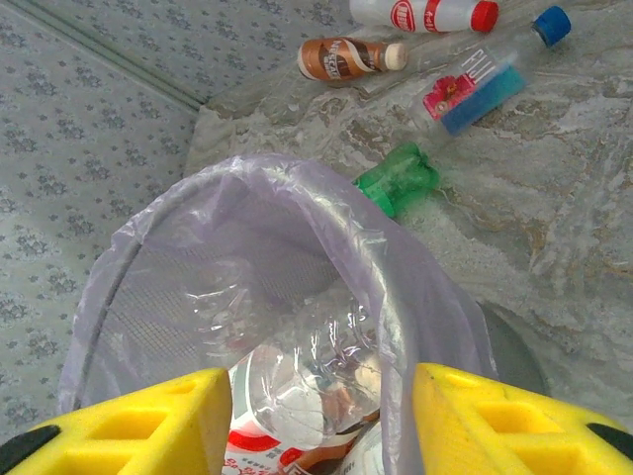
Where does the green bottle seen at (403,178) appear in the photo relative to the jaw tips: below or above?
In the photo, the green bottle seen at (403,178) is above the jaw tips.

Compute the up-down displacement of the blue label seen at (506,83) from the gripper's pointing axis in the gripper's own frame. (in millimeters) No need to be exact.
The blue label seen at (506,83) is 47 mm up.

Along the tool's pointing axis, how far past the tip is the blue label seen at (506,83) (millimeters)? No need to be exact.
355 mm forward.

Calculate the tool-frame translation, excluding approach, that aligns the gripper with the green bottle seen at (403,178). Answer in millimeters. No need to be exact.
To line the gripper up with the green bottle seen at (403,178) in its own frame, it should move 92 mm right and 47 mm down.

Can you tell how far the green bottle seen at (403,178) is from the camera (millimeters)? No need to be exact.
Roughly 415 mm from the viewpoint.

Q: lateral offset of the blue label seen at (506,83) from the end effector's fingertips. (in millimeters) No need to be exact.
My estimate is 195 mm right.

